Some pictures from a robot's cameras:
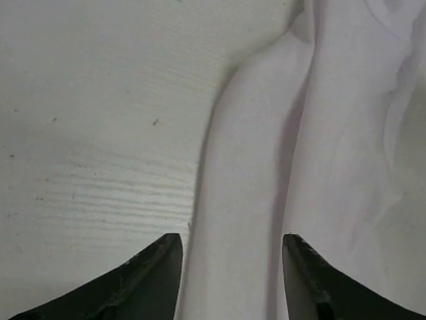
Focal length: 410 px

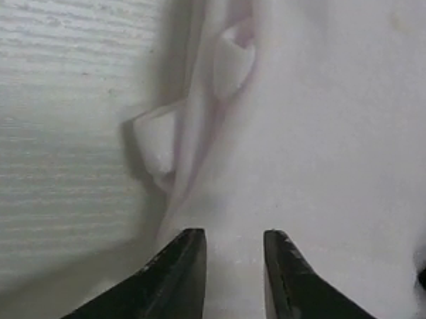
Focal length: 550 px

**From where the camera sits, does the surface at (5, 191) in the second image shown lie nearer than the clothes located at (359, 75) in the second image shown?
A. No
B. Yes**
B.

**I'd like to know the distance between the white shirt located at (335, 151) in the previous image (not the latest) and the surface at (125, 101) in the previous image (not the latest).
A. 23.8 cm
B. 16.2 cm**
B.

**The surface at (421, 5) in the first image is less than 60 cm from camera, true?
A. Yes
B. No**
A.

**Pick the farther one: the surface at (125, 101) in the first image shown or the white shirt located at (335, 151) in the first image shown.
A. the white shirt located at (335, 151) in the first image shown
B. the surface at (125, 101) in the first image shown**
A.

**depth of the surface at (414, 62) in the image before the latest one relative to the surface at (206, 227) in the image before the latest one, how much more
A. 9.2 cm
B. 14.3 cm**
B.

